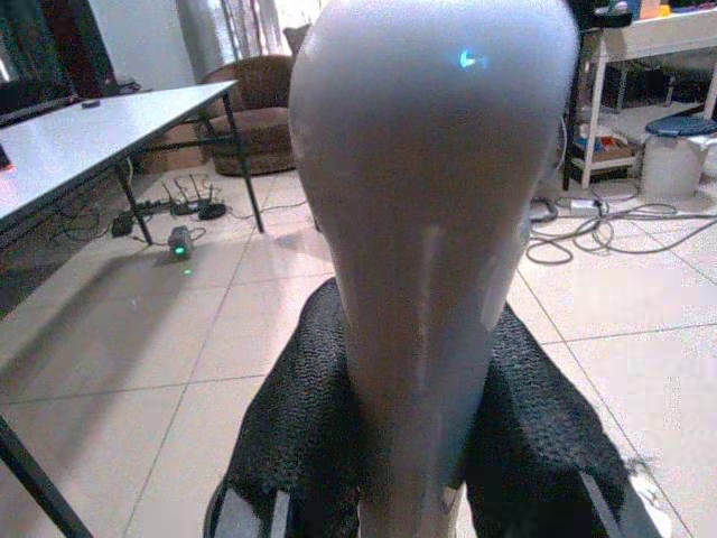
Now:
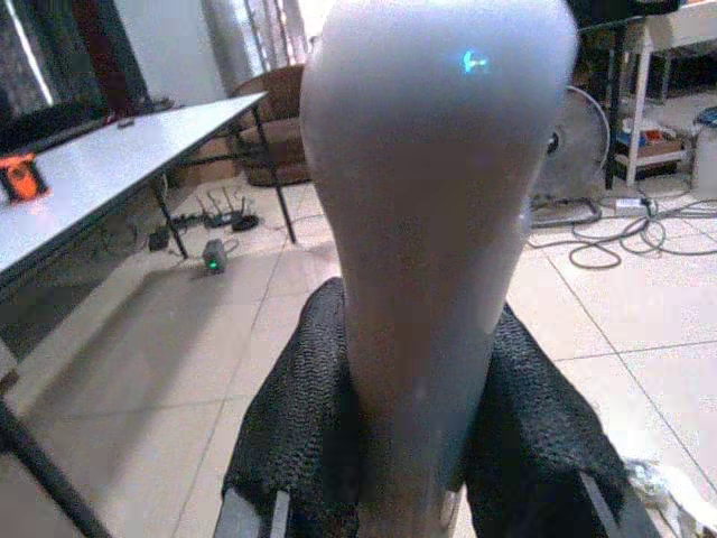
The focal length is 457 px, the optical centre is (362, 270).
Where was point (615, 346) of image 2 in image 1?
[563, 335]
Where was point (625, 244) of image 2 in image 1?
[577, 242]
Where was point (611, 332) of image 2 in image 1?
[560, 322]
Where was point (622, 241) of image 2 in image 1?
[575, 239]
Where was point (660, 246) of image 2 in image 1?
[608, 244]
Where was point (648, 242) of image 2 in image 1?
[597, 241]
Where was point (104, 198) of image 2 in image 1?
[70, 175]
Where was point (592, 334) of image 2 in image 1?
[543, 324]
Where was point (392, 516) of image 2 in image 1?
on the gripper
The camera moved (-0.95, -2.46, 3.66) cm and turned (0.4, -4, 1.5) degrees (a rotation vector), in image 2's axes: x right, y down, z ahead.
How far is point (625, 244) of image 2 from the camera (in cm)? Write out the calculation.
In image 1: (577, 242)
Lens distortion: small
With the camera's turn undone = (577, 242) rotated by (-0.4, 4, -1.5) degrees = (616, 238)
Disparity in x = 616 - 625 = -9 px, too small to triangulate
Depth by eye ≈ 154.5 cm
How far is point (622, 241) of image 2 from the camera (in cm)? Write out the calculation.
In image 1: (575, 239)
Lens distortion: small
With the camera's turn undone = (575, 239) rotated by (-0.4, 4, -1.5) degrees = (614, 235)
Disparity in x = 614 - 622 = -8 px, too small to triangulate
Depth by eye ≈ 156.9 cm
